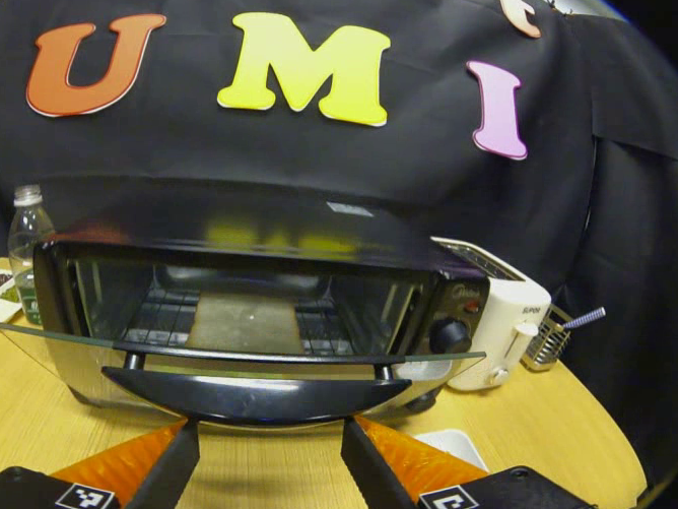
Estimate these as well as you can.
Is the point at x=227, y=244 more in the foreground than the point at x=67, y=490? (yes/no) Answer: No
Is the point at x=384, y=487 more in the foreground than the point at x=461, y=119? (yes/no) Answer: Yes
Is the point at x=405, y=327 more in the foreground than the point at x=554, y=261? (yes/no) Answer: Yes
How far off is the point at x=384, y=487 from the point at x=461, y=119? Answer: 0.747 m
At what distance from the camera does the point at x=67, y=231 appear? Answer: 0.159 m
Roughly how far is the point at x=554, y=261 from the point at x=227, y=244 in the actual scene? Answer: 0.920 m
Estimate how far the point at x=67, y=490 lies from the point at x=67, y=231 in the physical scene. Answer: 0.185 m
